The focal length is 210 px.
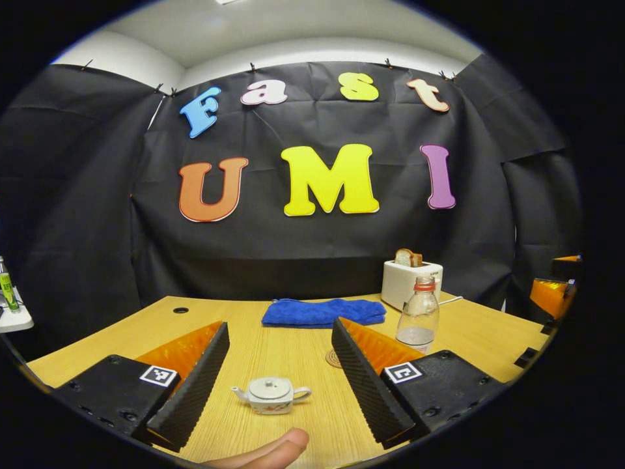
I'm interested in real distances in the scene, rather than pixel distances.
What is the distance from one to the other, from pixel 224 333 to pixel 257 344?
1.097ft

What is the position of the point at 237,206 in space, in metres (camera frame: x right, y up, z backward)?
(-0.262, 0.116, -0.698)

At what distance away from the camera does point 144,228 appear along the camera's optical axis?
67.1 cm

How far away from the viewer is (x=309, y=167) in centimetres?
70.6

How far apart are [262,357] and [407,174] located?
30.98 inches

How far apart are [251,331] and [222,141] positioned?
32.08 inches

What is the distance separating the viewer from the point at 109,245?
0.518m

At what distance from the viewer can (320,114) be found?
721 millimetres

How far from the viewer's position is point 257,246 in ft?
2.233

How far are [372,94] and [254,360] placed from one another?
3.727 ft

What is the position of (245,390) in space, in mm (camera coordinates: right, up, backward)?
(-94, -284, -230)

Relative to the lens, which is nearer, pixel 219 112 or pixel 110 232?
pixel 110 232

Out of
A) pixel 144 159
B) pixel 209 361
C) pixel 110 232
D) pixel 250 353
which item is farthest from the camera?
pixel 144 159

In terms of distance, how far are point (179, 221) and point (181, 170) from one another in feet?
0.842

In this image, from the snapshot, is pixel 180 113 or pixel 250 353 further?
pixel 180 113

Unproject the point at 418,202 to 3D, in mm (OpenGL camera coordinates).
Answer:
(394, 131, -692)

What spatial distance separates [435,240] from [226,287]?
80.3cm

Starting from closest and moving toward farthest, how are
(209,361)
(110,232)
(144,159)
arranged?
(209,361) < (110,232) < (144,159)

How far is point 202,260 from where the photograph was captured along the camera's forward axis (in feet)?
2.199

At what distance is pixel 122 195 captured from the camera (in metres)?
0.592

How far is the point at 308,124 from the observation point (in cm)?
71.9

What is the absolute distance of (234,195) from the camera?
0.703 metres
